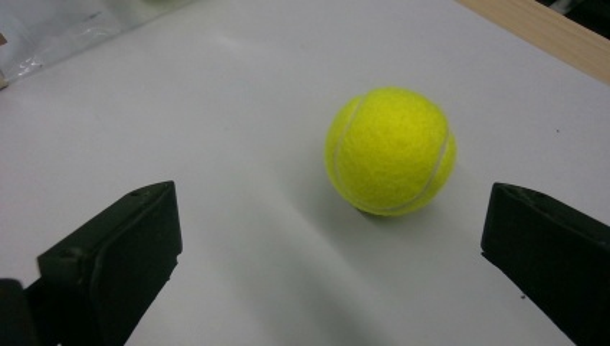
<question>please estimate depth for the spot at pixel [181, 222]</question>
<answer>Depth: 183 millimetres.</answer>
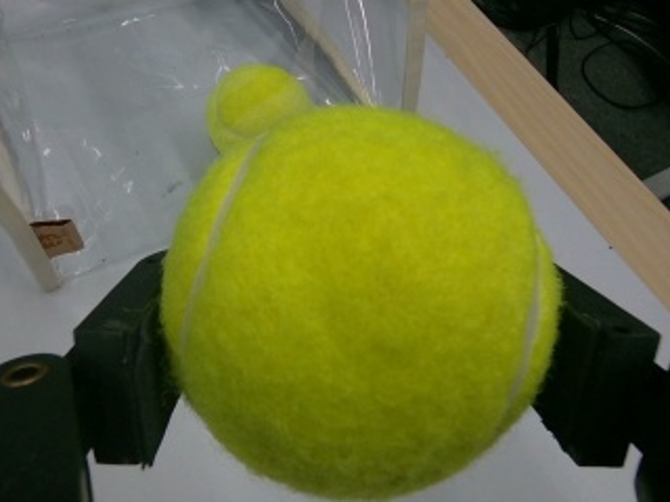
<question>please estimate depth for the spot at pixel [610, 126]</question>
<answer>Depth: 1356 millimetres.</answer>
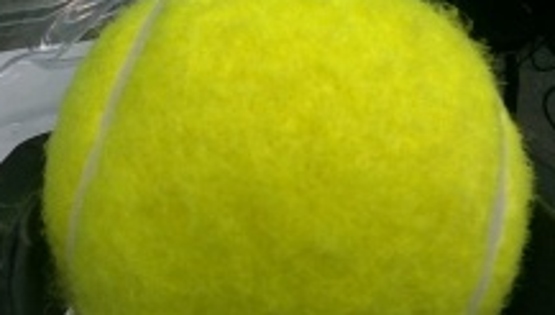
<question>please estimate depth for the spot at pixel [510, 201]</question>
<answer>Depth: 69 millimetres.</answer>
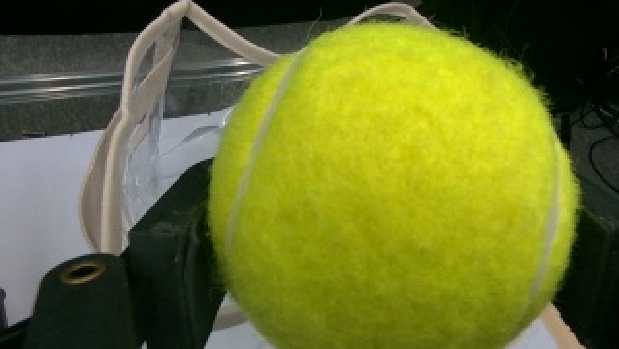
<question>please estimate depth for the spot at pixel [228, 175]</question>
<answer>Depth: 69 millimetres.</answer>
